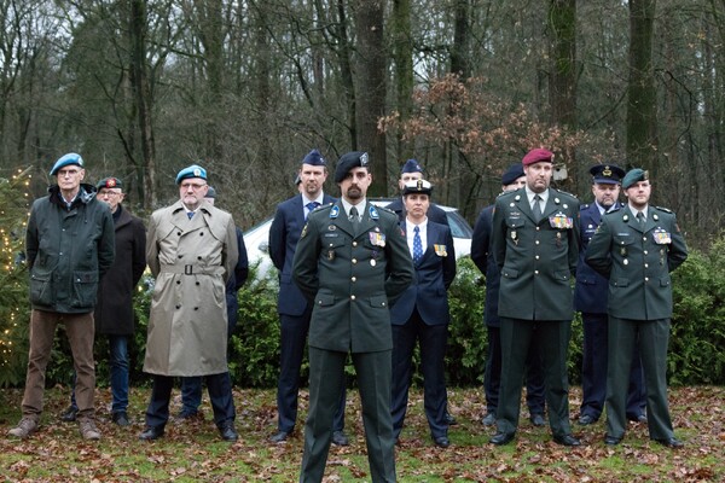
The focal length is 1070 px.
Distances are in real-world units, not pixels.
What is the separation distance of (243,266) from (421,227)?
168 centimetres

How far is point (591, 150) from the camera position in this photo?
786 inches

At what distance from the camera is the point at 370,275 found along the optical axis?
6.77 metres

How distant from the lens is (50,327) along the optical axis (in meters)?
8.80

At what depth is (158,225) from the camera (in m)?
8.78

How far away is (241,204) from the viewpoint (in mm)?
20109

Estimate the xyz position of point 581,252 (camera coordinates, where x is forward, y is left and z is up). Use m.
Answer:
(9.55, -1.96, -0.10)

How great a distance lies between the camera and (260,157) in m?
22.6

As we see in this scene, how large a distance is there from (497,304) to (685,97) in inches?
891

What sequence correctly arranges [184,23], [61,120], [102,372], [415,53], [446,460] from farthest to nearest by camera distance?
[61,120] > [184,23] > [415,53] > [102,372] > [446,460]

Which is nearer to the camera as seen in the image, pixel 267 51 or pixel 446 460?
pixel 446 460

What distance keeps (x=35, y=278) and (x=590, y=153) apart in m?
13.0

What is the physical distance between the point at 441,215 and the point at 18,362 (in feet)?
13.0

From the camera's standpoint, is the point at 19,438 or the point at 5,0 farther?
the point at 5,0

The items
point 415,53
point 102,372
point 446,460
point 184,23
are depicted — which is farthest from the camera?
point 184,23

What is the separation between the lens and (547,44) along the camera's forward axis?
57.2ft

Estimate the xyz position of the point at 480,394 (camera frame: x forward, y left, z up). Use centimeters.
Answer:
(1101, -122, -158)

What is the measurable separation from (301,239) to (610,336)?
10.4 ft

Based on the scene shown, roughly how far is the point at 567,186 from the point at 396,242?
33.5 ft

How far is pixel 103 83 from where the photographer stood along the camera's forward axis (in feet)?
108

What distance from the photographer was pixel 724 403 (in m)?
10.6

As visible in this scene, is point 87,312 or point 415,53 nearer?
point 87,312

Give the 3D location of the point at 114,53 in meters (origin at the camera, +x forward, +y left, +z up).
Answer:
(32.03, 7.46, 5.65)
